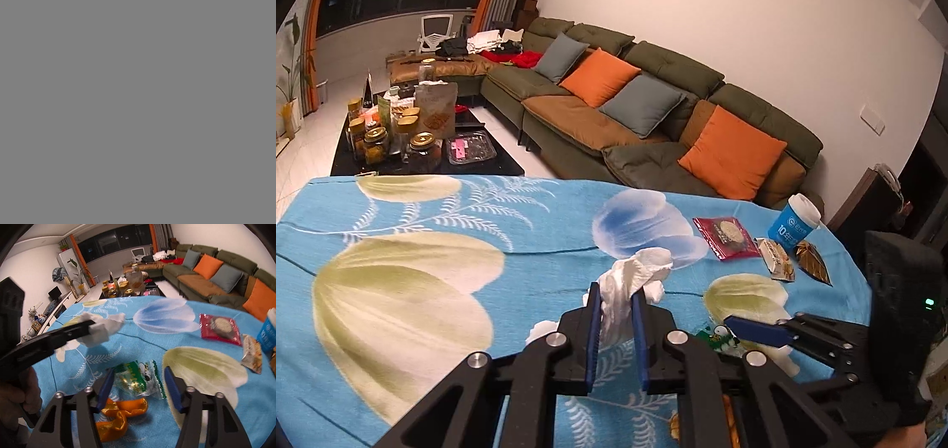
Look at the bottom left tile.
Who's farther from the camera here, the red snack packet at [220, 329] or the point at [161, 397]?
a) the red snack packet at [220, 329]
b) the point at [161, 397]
a
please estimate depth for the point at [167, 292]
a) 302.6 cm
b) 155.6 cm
b
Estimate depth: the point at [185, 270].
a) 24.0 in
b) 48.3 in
b
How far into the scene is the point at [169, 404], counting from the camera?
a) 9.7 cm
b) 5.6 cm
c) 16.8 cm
a
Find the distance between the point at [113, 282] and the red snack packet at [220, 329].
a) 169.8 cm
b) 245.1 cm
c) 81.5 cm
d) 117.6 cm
d
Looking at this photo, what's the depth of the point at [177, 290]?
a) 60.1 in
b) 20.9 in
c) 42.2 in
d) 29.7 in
a
